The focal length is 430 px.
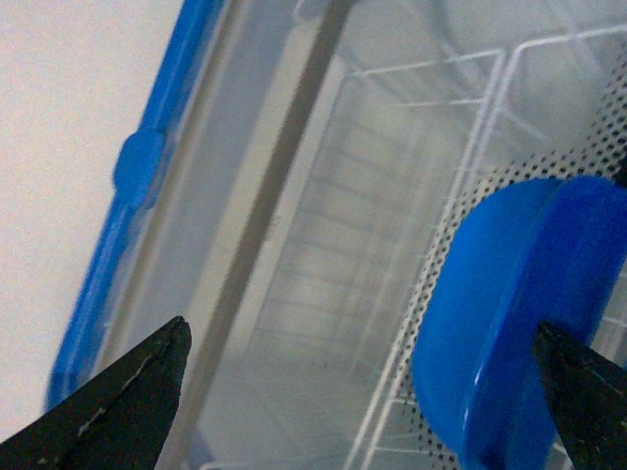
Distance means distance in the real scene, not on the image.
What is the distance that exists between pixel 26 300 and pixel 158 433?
1.495 feet

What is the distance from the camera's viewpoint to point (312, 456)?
14.92 inches

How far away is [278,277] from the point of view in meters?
0.540

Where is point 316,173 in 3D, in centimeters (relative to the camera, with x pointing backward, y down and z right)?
(-54.1, -7.7, 0.4)

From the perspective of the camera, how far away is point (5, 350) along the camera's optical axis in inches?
17.62

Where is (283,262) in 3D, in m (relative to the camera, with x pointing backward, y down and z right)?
(-0.540, 0.035, -0.038)

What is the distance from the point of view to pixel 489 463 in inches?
3.60

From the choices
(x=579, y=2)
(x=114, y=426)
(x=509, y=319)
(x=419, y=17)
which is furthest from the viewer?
(x=419, y=17)

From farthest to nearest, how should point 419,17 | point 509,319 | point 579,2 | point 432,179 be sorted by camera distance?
point 432,179 > point 419,17 > point 579,2 > point 509,319

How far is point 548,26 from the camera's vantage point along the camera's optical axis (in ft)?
0.986

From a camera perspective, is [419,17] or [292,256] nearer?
[419,17]

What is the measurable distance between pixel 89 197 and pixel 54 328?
14.9 cm

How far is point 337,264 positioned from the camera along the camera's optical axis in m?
0.575

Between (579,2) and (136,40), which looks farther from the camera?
(136,40)

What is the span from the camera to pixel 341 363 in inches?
21.85

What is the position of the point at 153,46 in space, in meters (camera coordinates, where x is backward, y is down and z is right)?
(-0.469, -0.204, -0.173)

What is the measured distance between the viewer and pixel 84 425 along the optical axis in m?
0.065

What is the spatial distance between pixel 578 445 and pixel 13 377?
538 millimetres

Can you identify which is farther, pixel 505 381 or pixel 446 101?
pixel 446 101

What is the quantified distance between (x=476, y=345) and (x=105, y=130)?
46.6cm

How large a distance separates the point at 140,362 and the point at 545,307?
8.7cm

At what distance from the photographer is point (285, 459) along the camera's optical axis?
368 mm
